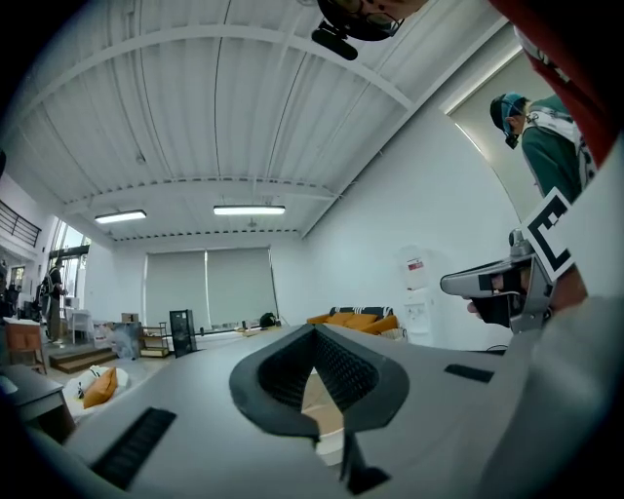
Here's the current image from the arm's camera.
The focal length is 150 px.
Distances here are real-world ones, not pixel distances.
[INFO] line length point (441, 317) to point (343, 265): 5.8 feet.
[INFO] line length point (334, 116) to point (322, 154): 1.9 feet.
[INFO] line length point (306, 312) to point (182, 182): 12.3 feet.
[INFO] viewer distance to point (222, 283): 10.5 feet.
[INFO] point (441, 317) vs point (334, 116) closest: Point (441, 317).
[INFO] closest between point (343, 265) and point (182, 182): Point (182, 182).
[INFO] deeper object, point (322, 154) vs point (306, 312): Point (306, 312).
